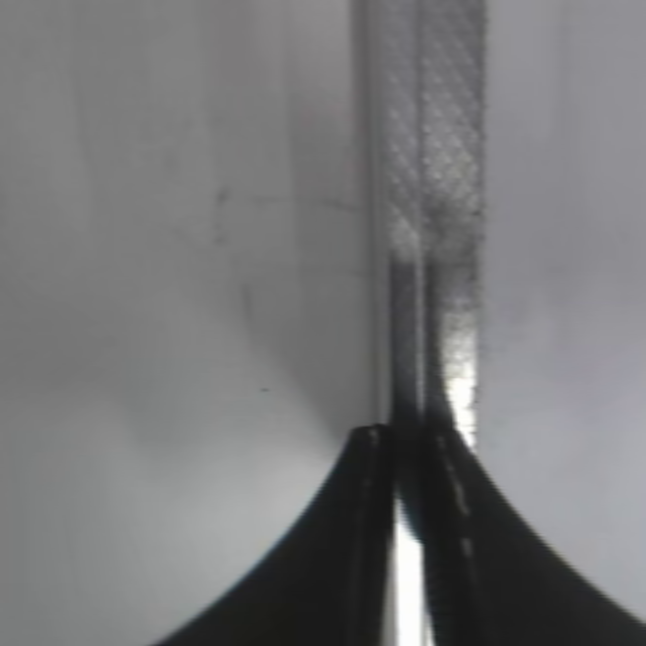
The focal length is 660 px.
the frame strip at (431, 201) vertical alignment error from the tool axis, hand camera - 5.0 centimeters up.
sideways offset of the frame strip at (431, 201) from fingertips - 0.6 centimeters to the right.
